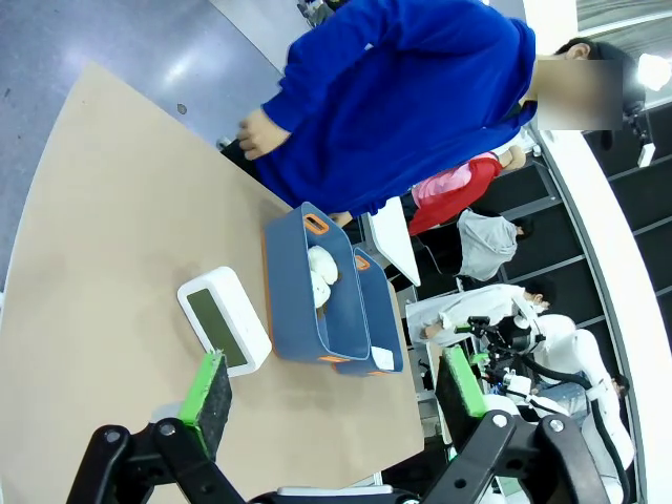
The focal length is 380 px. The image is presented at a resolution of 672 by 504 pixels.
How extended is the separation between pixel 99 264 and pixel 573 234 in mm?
5268

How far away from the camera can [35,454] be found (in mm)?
229

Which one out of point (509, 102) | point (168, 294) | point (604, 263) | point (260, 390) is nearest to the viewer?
point (168, 294)

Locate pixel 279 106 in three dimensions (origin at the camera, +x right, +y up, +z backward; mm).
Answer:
(-101, 275, -653)

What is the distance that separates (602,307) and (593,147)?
223.3cm

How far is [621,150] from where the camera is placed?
4.06 m

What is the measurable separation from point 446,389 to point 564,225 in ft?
17.44

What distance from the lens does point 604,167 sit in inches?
164.14

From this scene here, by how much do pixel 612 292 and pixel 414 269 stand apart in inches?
135.10

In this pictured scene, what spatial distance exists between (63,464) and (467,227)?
11.401 ft

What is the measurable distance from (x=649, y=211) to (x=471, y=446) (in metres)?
5.35

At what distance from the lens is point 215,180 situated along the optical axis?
2.009 ft

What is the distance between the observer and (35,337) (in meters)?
0.27

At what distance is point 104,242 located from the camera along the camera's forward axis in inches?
15.07

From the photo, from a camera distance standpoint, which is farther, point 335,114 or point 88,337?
point 335,114

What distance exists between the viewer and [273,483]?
0.49 metres

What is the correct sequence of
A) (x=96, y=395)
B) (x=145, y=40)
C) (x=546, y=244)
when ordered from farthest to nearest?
(x=546, y=244) → (x=145, y=40) → (x=96, y=395)

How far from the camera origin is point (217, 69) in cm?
229.0

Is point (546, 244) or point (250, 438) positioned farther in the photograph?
point (546, 244)

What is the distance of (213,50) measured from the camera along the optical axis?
229.6 cm

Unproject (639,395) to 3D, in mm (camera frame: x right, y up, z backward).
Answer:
(3392, -1534, -3070)

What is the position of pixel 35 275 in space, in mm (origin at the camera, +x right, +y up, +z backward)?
(-294, -18, -291)

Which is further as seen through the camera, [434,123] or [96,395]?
[434,123]
